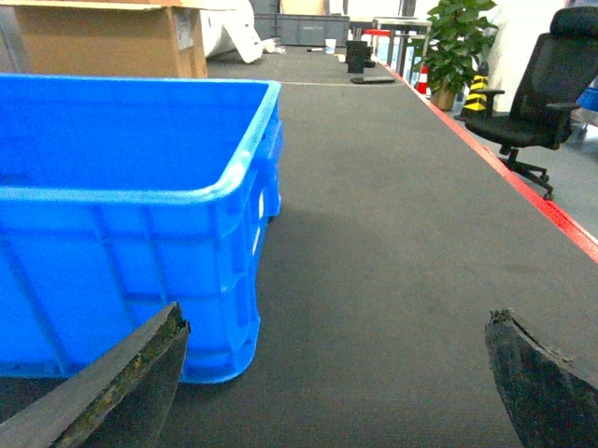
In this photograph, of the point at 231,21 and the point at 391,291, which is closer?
the point at 391,291

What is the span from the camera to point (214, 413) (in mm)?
276

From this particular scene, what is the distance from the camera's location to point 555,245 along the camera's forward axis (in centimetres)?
48.9

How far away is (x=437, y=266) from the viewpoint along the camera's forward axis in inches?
17.25

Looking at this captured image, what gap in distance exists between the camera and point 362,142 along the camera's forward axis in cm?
84.7

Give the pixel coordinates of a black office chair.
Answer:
[551,84]

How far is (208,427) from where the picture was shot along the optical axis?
0.27m

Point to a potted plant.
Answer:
(459, 42)

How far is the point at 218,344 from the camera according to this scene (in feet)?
0.91

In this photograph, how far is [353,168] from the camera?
706mm

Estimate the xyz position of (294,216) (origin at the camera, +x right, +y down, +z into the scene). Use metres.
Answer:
(-0.015, -0.022, 0.533)

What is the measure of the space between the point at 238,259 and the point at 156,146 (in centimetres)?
31.7

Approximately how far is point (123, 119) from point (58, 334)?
324 millimetres

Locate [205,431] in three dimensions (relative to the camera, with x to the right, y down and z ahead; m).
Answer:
(-0.071, 0.142, 0.264)

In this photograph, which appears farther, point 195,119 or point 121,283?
point 195,119

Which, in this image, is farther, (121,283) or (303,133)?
(303,133)

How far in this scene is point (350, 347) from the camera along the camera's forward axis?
33.1 cm

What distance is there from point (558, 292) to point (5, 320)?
506 millimetres

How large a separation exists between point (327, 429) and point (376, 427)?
0.04 metres
